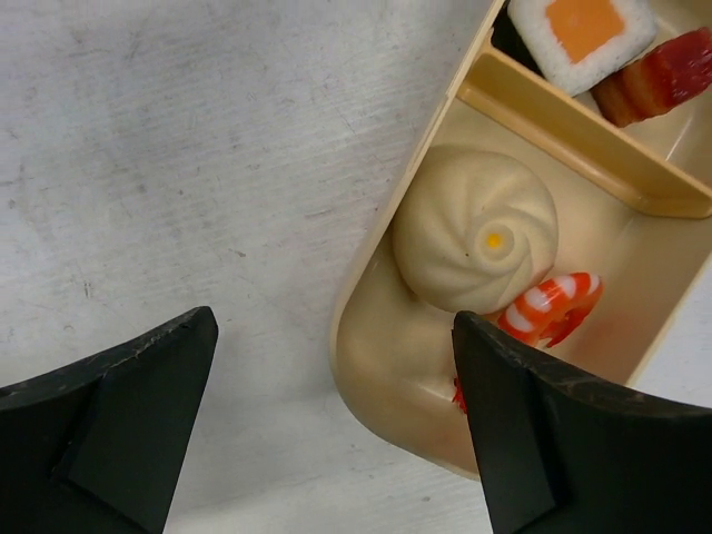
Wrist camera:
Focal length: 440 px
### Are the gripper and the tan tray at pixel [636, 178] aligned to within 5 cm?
no

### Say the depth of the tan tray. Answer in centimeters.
16

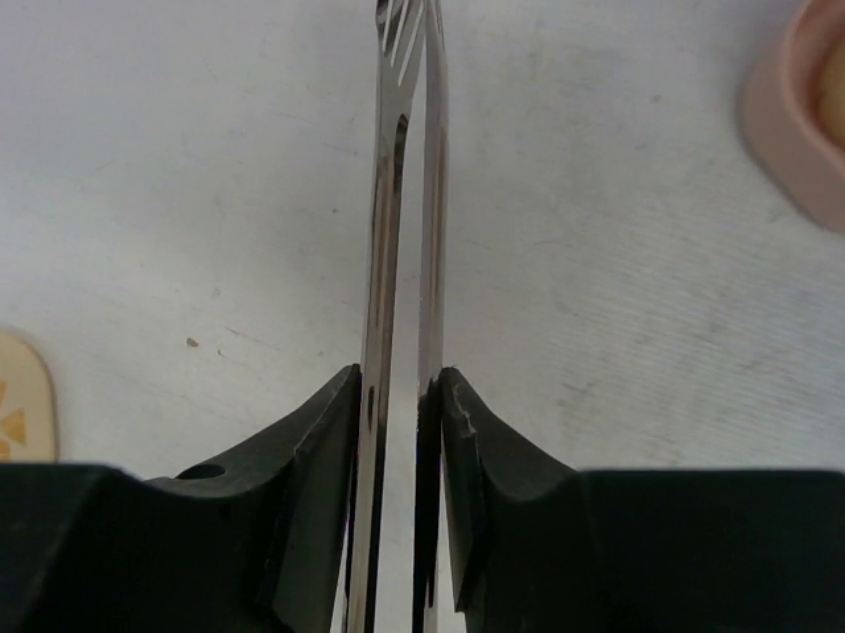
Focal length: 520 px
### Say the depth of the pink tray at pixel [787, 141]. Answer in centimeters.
19

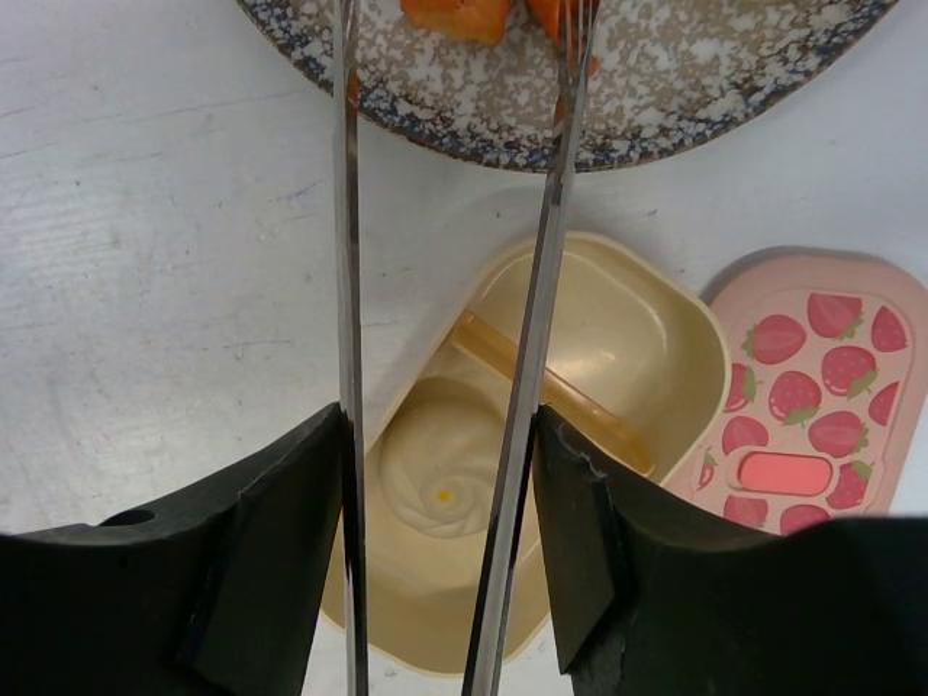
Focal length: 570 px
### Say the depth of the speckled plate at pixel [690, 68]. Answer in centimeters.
20

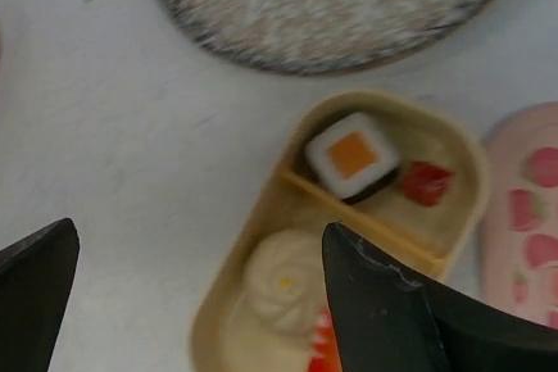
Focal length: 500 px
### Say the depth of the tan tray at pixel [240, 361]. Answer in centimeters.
30

